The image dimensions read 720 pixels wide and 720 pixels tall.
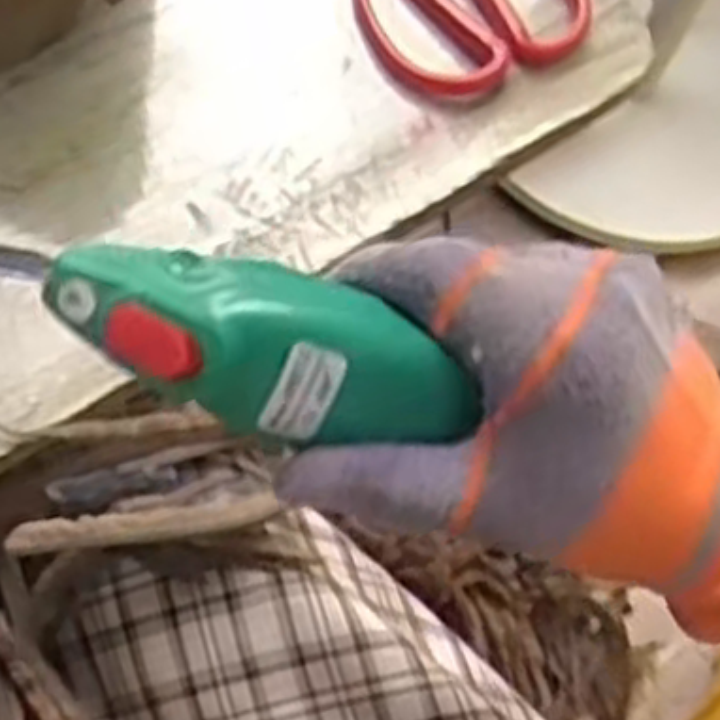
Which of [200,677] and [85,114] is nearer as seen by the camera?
[200,677]

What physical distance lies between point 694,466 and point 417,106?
0.900 feet

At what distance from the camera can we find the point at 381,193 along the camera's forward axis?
0.565m

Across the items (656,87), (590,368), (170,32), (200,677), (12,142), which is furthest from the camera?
(656,87)

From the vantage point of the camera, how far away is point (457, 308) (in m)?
0.351

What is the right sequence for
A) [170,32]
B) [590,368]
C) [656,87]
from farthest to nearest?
[656,87]
[170,32]
[590,368]

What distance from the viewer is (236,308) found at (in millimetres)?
332

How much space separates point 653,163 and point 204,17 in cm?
76.2

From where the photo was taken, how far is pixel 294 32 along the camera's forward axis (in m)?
0.609

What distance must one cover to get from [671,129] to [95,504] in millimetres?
950

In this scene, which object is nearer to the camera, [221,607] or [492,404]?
[492,404]

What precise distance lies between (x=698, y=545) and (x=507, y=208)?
89.4cm

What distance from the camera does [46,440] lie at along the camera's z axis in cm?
49.2

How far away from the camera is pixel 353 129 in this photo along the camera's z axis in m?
0.578

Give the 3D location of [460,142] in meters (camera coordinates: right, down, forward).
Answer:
(0.043, -0.094, 0.584)

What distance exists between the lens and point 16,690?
487 millimetres

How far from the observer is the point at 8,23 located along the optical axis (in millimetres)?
520

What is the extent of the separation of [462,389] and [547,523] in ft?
0.134

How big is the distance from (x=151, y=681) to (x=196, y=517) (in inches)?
2.51

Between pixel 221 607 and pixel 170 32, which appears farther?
pixel 170 32

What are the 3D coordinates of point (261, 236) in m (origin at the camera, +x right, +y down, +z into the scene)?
(-0.040, -0.050, 0.547)

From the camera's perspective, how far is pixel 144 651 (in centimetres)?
50.2

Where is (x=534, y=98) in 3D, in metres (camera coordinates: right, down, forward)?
(0.077, -0.115, 0.601)
